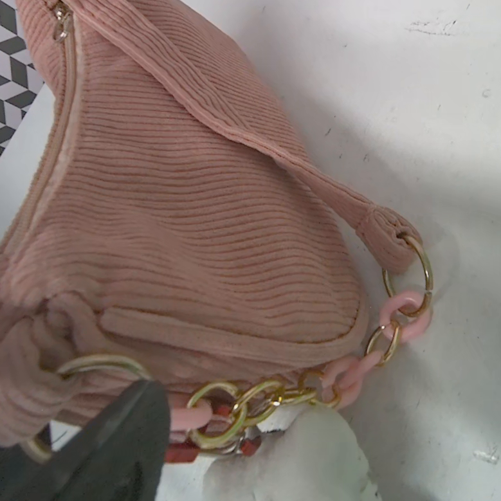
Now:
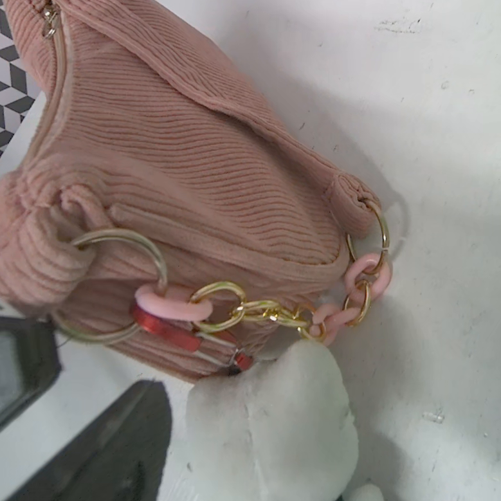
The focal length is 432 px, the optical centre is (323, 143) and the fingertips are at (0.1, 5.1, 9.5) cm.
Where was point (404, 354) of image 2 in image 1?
[450, 385]
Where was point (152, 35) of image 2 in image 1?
[169, 50]
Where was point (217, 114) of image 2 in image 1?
[235, 146]
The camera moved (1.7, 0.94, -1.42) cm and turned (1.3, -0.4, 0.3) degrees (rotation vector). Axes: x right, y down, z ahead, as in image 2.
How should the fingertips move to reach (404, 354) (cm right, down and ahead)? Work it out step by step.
Same point in image 1: (450, 385)
Lens distortion: small
Corrected for the turn = (450, 385) rotated by (-1.3, 0.4, -0.3) degrees = (456, 398)
Disparity in x = 456 − 404 = 52 px
Pixels from centre = 456 − 323 = 133 px
Depth = (focal length × move right − pixels from centre × move ahead) / disparity = (432 × 1.7 − 133 × (-1.42)) / 52 = (734.4 − (-188.86)) / 52 = 923.26 / 52 = 17.8 cm
Right of the camera ≈ 3.3 cm
Down from the camera ≈ 8.1 cm
From the fingertips = (right, down, depth) − fingertips = (3.3, 8.1, 17.8) − (0.1, 5.1, 9.5) = (3.2, 3.0, 8.3) cm
Would the fingertips close on that exact spot? no
